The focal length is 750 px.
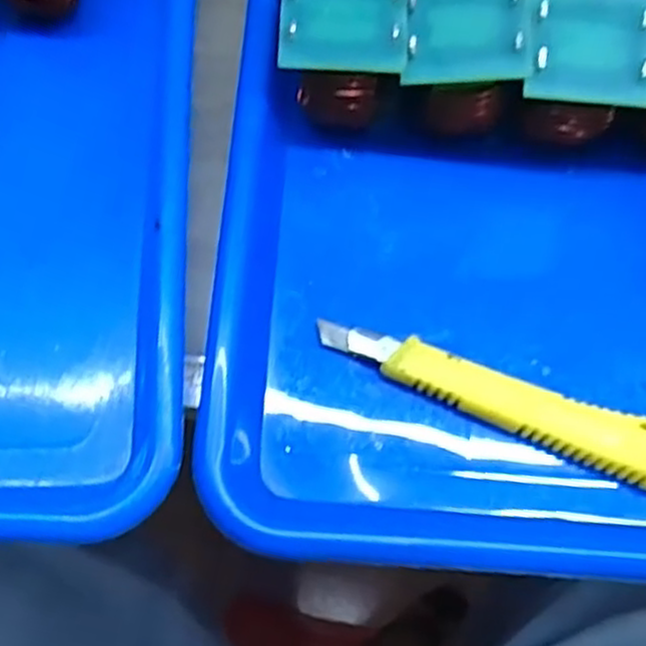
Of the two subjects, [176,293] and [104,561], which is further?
[104,561]

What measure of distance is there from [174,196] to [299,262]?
0.054 m

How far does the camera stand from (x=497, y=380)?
0.269m

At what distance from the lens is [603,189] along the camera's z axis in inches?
12.33

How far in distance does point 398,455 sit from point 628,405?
87 mm

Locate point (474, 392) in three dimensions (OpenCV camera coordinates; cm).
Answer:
(5.4, 2.5, 26.8)

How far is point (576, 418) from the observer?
26.5cm

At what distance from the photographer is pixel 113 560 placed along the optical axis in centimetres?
49.8

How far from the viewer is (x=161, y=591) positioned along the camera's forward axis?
0.489 metres

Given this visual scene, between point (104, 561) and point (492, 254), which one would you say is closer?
point (492, 254)

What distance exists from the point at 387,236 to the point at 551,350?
3.01 inches

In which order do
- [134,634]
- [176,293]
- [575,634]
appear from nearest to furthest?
[176,293] → [575,634] → [134,634]

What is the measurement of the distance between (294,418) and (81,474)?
0.077 meters

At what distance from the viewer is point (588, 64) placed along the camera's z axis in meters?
0.280

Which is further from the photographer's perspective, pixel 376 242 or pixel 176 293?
pixel 376 242

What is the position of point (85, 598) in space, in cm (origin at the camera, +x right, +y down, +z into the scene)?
(-15.4, 17.9, 47.9)

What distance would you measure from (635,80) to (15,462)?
0.262 m

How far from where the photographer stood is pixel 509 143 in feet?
1.028

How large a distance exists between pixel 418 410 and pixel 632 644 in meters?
0.223

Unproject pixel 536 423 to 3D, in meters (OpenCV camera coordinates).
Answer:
(0.074, 0.035, 0.264)

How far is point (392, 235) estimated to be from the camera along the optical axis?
0.300 meters

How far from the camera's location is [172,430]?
0.243 metres

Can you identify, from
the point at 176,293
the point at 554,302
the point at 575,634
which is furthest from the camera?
the point at 575,634
